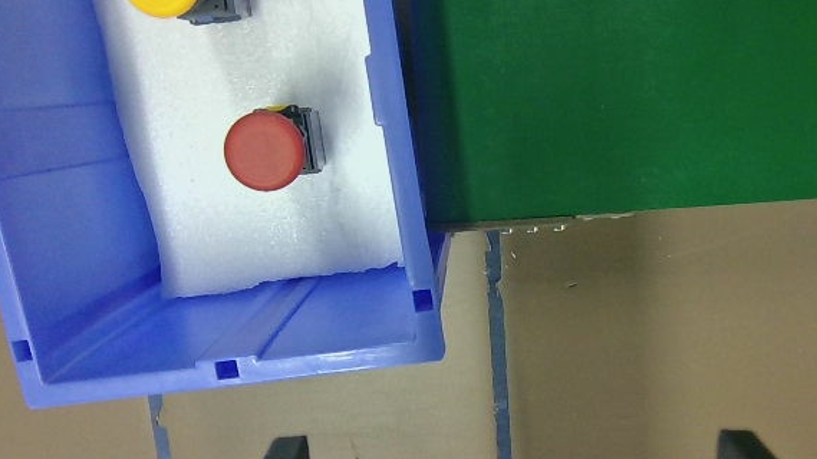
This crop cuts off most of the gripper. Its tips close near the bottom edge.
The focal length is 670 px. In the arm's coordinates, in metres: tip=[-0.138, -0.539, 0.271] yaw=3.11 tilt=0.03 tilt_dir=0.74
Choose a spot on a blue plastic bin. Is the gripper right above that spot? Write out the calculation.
Blue plastic bin: pixel (94, 333)
Going straight down, the gripper lands at: (488, 242)
Offset right in the picture ≈ -0.208 m
Offset up in the picture ≈ -0.028 m
Picture right, in the arm's axes = (cos(yaw), sin(yaw)) = (cos(3.11), sin(3.11)) = (-1.000, 0.032)
Picture up, in the arm's axes = (-sin(yaw), cos(yaw)) = (-0.032, -1.000)
Move = offset right * picture right + offset up * picture up = -0.208 * (-1.000, 0.032) + (-0.028) * (-0.032, -1.000) = (0.209, 0.021) m
Goal = tip + move = (-0.138, -0.539) + (0.209, 0.021) = (0.071, -0.518) m
Distance to move = sqrt(0.209^2 + 0.021^2) = 0.210 m
Lined up (within 0.02 m)? 0.210 >= 0.02, so no
